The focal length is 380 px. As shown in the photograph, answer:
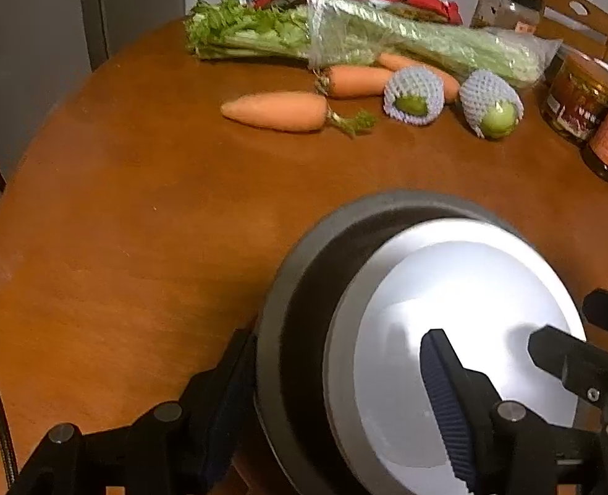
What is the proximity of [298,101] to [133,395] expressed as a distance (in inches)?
9.43

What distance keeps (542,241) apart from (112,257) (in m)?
0.318

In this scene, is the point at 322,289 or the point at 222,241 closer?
the point at 322,289

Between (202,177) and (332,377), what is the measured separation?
0.206 meters

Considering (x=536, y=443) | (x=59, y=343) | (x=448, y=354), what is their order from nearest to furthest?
(x=536, y=443) → (x=448, y=354) → (x=59, y=343)

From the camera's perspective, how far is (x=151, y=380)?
0.177 m

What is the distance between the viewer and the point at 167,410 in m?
0.080

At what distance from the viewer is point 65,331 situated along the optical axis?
0.185 m

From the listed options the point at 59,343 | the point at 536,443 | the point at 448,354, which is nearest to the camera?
the point at 536,443

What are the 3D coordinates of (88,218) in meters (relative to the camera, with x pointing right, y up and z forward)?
(-0.152, 0.019, 0.235)

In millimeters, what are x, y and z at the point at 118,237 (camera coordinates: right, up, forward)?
(-122, 6, 228)

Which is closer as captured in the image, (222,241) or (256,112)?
(222,241)

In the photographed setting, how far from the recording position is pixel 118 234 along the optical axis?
0.752ft

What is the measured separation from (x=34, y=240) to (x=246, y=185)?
16.3cm

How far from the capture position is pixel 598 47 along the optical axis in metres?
0.895

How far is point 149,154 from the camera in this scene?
0.277 metres

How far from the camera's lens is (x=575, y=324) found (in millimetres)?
121

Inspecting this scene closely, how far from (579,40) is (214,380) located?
57.52 inches

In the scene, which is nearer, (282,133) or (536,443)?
(536,443)

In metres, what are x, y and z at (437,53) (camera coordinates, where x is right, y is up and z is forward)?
(0.132, 0.197, 0.331)

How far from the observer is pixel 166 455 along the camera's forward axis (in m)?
0.067

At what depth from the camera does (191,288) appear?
212 millimetres

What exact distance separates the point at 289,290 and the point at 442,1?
42.2 centimetres
